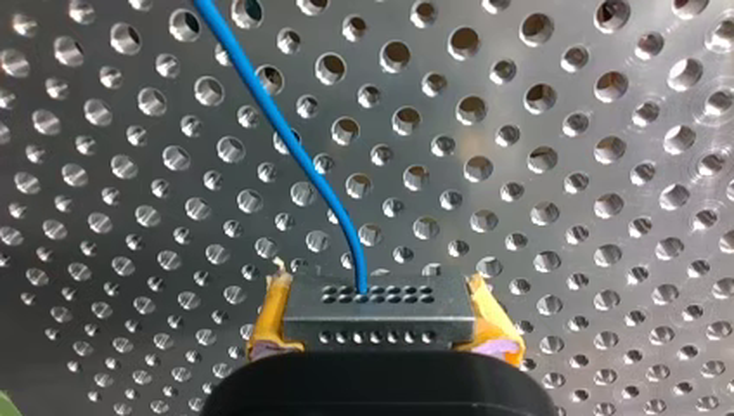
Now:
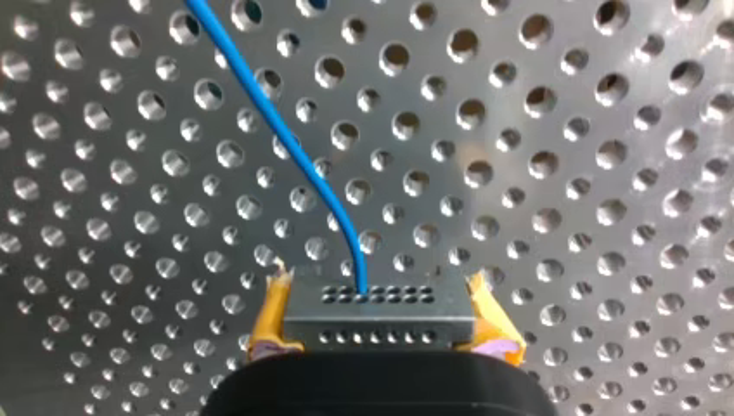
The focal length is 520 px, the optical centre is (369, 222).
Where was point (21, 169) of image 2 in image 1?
[22, 164]
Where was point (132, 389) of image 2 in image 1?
[135, 377]
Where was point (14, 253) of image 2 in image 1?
[16, 246]
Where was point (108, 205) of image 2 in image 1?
[109, 199]
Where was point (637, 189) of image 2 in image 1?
[635, 184]
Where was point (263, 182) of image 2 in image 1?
[264, 177]
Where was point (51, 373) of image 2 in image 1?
[54, 363]
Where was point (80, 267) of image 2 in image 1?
[82, 260]
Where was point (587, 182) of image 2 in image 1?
[585, 177]
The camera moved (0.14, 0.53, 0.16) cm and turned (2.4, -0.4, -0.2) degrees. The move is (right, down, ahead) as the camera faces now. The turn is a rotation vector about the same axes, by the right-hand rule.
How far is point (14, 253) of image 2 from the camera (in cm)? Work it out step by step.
In image 1: (16, 246)
Lens distortion: small
Corrected for the turn = (16, 246) rotated by (-2.4, 0.4, 0.2) degrees = (20, 266)
Disparity in y = 266 - 253 = 13 px
Pixels from centre = 266 - 222 = 44 px
Depth = (focal length · move down - pixels from centre · move ahead) / disparity = (520 · 0.53 - 44 · 0.16) / 13 = (275.6 - 7.04) / 13 = 268.56 / 13 = 20.7 cm
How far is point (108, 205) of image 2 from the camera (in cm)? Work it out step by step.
In image 1: (109, 199)
Lens distortion: small
Corrected for the turn = (109, 199) rotated by (-2.4, 0.4, 0.2) degrees = (114, 220)
Disparity in y = 220 - 205 = 15 px
Pixels from centre = 220 - 222 = -2 px
Depth = (focal length · move down - pixels from centre · move ahead) / disparity = (520 · 0.53 - (-2) · 0.16) / 15 = (275.6 - (-0.32)) / 15 = 275.92 / 15 = 18.4 cm
